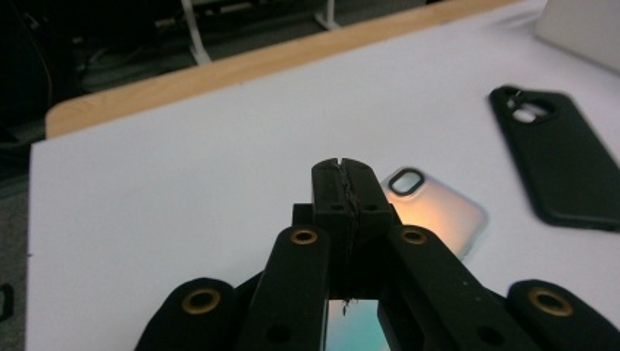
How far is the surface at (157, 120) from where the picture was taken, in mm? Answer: 303 millimetres.
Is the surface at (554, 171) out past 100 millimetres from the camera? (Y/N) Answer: Y.
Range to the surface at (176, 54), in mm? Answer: 1642 millimetres.
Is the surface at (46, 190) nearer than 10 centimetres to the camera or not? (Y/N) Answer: N.
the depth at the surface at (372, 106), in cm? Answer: 31.8 centimetres.
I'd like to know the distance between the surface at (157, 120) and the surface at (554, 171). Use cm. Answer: 34.5 centimetres.
